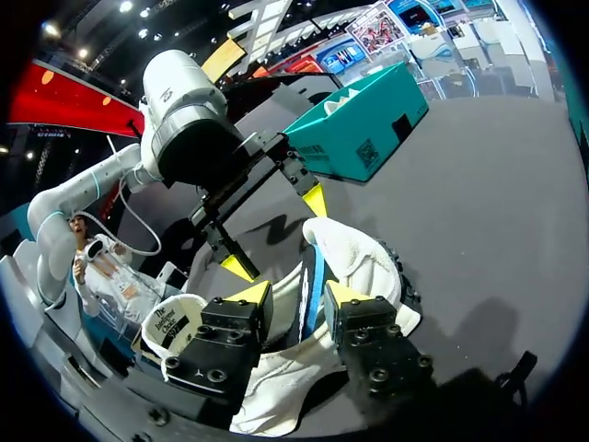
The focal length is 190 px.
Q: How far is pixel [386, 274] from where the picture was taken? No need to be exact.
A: 0.11 m
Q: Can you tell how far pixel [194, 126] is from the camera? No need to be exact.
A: 0.12 m
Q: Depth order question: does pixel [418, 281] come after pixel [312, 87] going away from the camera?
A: No
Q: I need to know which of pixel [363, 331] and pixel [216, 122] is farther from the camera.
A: Pixel [216, 122]
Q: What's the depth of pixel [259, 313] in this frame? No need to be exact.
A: 0.08 m
